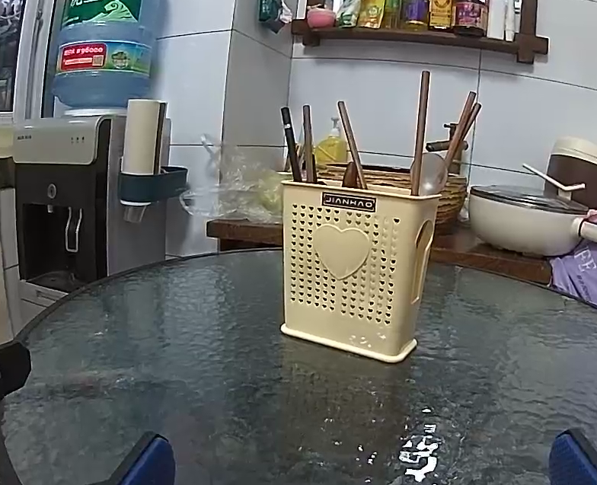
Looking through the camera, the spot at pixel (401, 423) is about 32 cm away.
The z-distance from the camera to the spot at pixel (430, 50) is 131 cm.
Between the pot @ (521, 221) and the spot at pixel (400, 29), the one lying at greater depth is the spot at pixel (400, 29).
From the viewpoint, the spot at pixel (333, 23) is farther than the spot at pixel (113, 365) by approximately 92 cm.
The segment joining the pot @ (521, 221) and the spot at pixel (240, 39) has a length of 82 cm.
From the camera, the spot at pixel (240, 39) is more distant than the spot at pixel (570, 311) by 54 cm.
